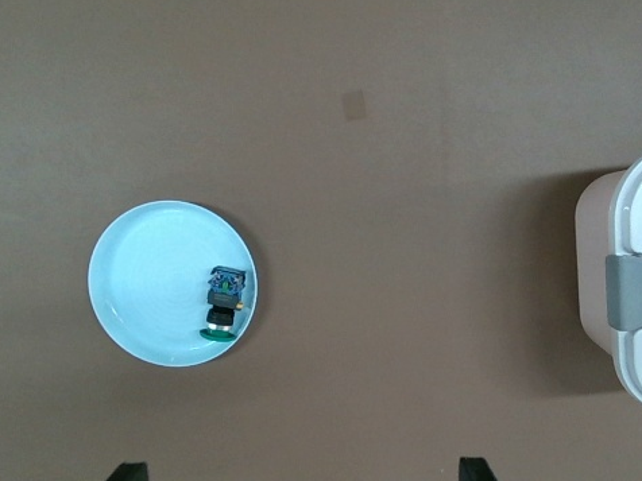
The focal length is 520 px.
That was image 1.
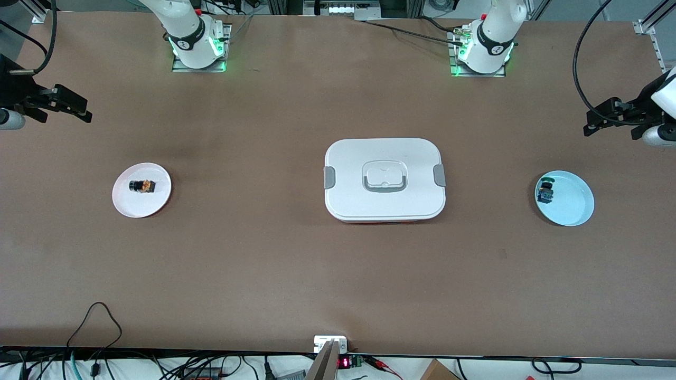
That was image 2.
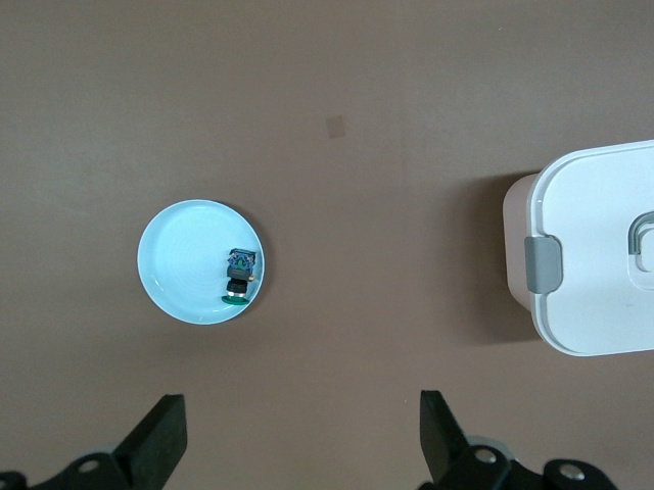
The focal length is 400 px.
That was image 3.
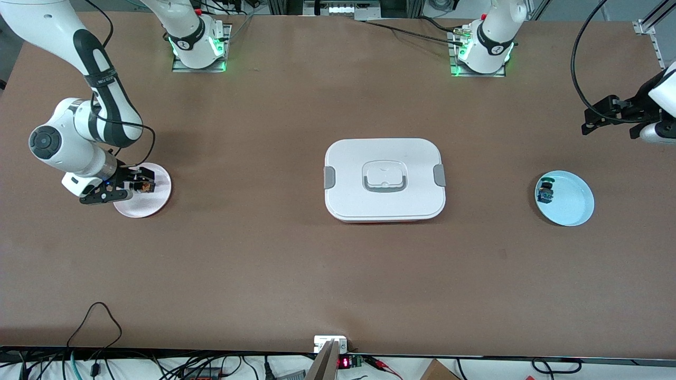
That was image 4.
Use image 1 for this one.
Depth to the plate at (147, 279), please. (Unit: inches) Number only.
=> 23.2
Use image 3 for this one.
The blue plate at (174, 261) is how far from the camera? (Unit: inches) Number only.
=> 23.1
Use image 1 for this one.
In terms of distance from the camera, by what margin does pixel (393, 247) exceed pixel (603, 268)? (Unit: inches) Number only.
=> 5.0
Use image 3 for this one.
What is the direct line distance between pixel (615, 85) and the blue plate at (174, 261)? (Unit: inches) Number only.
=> 26.9
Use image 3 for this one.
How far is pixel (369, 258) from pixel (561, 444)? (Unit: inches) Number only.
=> 17.2
